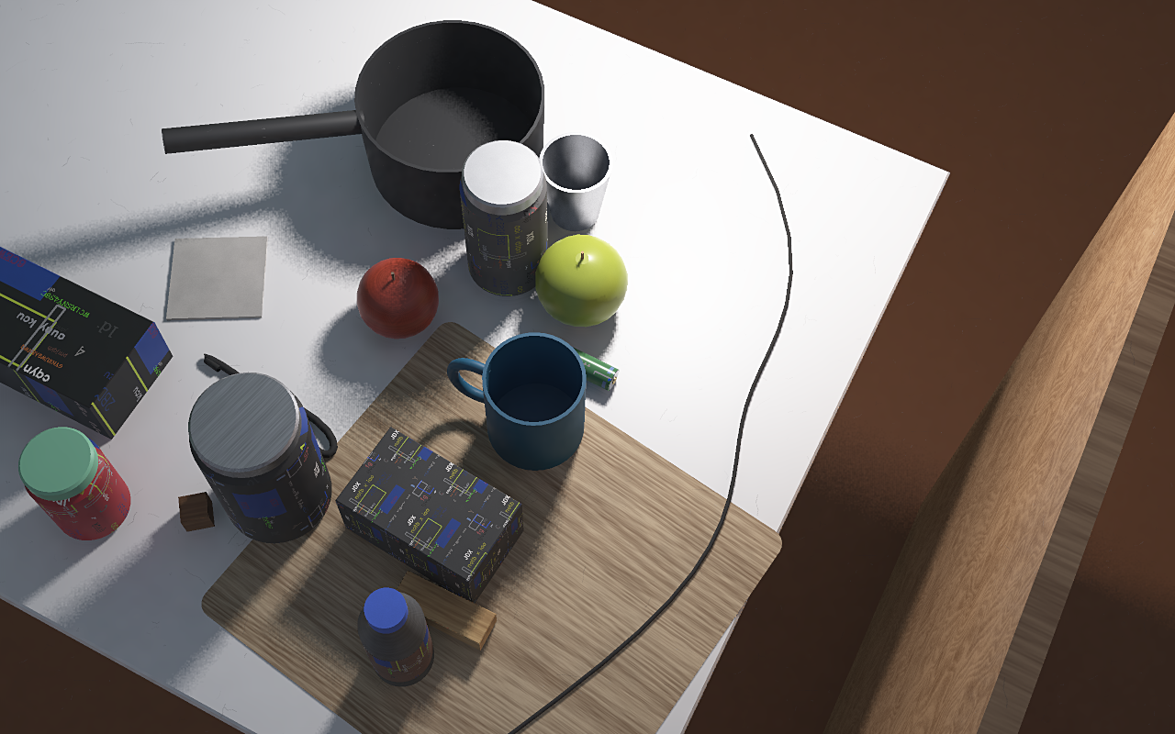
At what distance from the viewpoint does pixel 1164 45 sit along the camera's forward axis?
232.4cm

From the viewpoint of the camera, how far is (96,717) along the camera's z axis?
178.3 centimetres

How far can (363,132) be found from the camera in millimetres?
1219

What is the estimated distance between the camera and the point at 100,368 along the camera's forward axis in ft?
3.72

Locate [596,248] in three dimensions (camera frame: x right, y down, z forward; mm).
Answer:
(8, -102, 1187)

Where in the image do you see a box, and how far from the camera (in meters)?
(430, 515), 1.083 meters

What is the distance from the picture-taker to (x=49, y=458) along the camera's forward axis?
3.471 feet

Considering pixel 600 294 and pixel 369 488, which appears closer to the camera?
pixel 369 488

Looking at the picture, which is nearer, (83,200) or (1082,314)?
(1082,314)

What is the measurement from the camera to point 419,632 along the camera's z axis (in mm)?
1009

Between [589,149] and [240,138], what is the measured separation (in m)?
0.31

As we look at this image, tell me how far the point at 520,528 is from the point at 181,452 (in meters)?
0.30

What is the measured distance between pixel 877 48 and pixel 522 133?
3.834 ft

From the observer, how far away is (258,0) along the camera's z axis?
1.40 m

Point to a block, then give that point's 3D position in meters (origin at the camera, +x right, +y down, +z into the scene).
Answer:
(195, 511), at (-0.319, 0.118, 1.124)

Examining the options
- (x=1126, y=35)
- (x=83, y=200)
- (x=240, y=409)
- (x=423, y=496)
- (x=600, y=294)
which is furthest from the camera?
(x=1126, y=35)

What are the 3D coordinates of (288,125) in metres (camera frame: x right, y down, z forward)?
(-0.260, -0.211, 1.200)

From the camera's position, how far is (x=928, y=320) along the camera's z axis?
2073 millimetres

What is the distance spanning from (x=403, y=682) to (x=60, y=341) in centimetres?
40.4
